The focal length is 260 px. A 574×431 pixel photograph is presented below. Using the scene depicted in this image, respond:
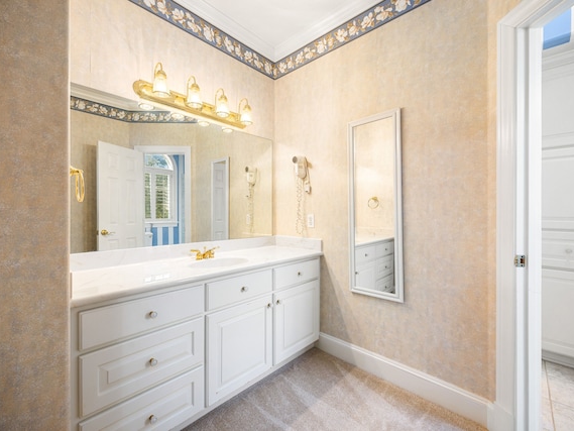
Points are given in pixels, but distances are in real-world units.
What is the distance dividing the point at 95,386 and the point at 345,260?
1.69 meters

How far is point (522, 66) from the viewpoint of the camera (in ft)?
4.19

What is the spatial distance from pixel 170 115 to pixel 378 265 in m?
1.86

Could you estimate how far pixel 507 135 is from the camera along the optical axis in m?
1.30

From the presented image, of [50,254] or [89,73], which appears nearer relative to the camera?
[50,254]

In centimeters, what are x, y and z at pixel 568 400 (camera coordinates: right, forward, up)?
(178, 170, -117)

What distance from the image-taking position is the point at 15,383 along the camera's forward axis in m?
0.72

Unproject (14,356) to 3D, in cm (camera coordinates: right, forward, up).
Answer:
(-78, 73, -41)

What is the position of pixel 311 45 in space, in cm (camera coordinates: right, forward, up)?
(21, 229, 148)

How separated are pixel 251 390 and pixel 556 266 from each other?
243cm

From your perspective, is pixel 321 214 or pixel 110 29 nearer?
pixel 110 29

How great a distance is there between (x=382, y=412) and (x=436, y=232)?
113cm

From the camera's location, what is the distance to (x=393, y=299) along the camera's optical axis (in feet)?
6.02

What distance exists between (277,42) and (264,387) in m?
2.86

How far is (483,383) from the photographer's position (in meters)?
1.50

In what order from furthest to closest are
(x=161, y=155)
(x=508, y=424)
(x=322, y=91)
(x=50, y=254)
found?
(x=322, y=91) > (x=161, y=155) > (x=508, y=424) > (x=50, y=254)

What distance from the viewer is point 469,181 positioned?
1.52m

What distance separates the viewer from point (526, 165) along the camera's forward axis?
128cm

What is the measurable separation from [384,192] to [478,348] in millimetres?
1061

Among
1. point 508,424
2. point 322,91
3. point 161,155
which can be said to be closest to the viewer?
point 508,424

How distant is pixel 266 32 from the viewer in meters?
2.29

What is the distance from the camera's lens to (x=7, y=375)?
2.34 feet

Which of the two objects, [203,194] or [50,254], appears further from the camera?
[203,194]
